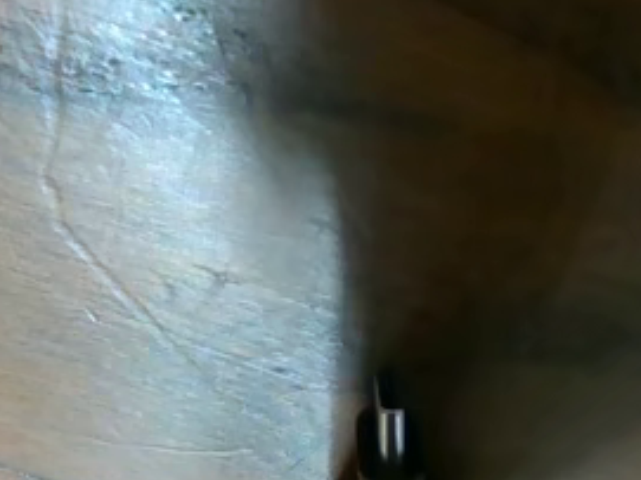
[request] distance from camera to the surface at (x=114, y=154)? Use a full sentence.
[reply] From the viewpoint of this photo, the surface at (x=114, y=154) is 6.5 cm away.
[request] distance from camera to the surface at (x=197, y=53)? Use a full sentence.
[reply] From the viewpoint of this photo, the surface at (x=197, y=53) is 5.7 cm away.
[request] distance from camera to the surface at (x=83, y=277)? Use a full sentence.
[reply] From the viewpoint of this photo, the surface at (x=83, y=277) is 7.5 cm away.
[request] distance from camera to the surface at (x=566, y=216)? Use a full sentence.
[reply] From the viewpoint of this photo, the surface at (x=566, y=216) is 6.1 cm away.
[request] distance from camera to the surface at (x=107, y=462)? Use a full sentence.
[reply] From the viewpoint of this photo, the surface at (x=107, y=462) is 9.7 cm away.
[request] distance from camera to the surface at (x=180, y=34)? Use a full sentence.
[reply] From the viewpoint of this photo, the surface at (x=180, y=34) is 5.7 cm away.
[request] Depth estimate for the surface at (x=292, y=211), please. Tell me briefly.
[reply] The depth at the surface at (x=292, y=211) is 6.6 cm.
[request] Give an estimate of the distance between the surface at (x=107, y=462) and the surface at (x=114, y=154). Use a full sentence.
[reply] The segment joining the surface at (x=107, y=462) and the surface at (x=114, y=154) has a length of 4.8 cm.
